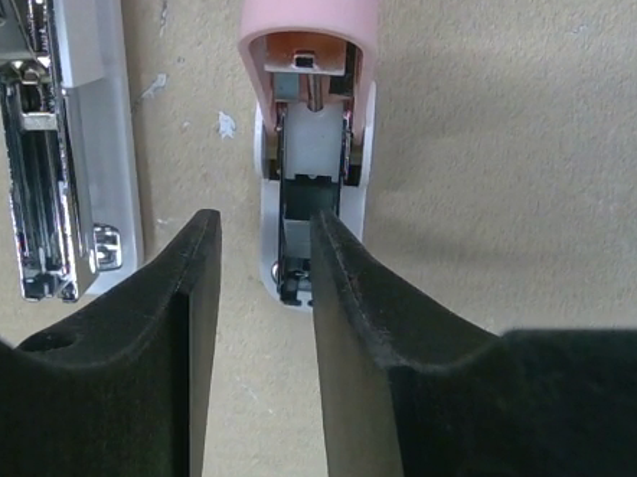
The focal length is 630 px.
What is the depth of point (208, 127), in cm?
17.1
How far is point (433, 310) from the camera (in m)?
0.087
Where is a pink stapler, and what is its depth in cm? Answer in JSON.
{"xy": [307, 36], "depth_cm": 9.7}
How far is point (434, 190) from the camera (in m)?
0.168
